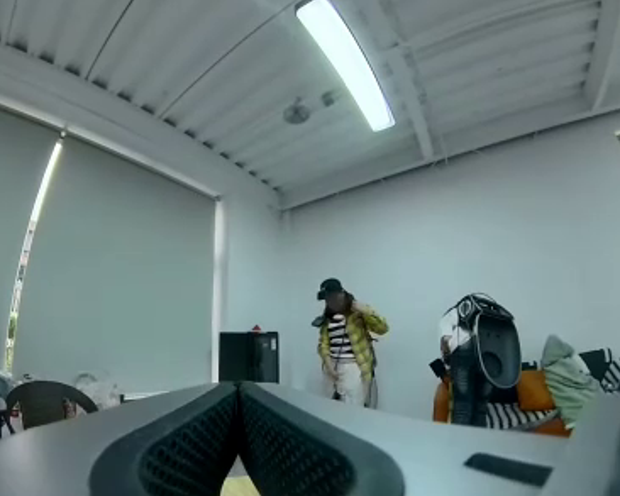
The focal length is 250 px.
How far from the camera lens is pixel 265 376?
2.27 m

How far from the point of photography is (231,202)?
3064 mm

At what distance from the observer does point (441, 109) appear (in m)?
2.58

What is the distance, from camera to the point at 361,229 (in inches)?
136.59

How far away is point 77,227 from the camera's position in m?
1.57

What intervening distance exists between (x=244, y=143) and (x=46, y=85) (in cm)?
211.4

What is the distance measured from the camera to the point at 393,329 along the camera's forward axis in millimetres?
2985

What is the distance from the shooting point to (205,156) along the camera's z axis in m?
2.75

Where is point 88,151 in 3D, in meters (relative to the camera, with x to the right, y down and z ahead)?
(-1.992, -0.964, 1.734)

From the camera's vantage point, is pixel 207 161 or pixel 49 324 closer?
pixel 49 324

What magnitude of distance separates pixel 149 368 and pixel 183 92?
8.695 feet

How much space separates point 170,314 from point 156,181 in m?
1.43

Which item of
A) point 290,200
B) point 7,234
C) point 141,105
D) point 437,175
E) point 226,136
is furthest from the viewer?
point 290,200

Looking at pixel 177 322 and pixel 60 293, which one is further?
pixel 177 322

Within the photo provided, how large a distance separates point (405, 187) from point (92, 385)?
3.95 metres

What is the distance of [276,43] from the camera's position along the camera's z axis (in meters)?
1.74

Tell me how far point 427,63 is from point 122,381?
388.9 cm

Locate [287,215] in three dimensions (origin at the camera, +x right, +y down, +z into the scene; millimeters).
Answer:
(-346, -507, 4018)

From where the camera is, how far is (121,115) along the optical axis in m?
1.85

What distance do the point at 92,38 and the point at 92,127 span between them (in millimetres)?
799

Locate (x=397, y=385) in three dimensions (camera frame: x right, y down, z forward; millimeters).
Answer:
(1057, 1531, 2772)

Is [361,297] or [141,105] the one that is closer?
[141,105]

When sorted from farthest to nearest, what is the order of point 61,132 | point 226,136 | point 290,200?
point 290,200
point 226,136
point 61,132
